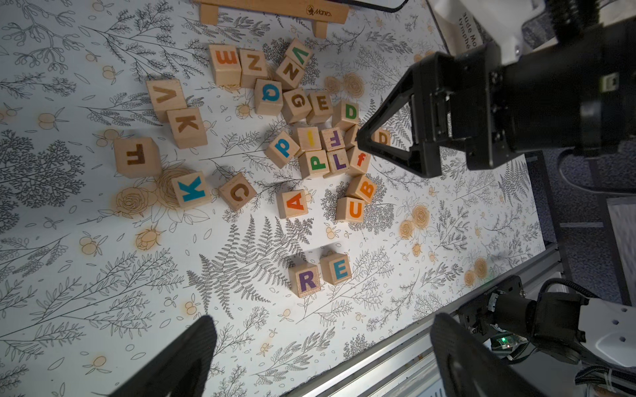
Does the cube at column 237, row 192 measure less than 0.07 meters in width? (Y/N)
Y
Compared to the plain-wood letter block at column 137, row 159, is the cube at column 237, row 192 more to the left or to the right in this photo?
right
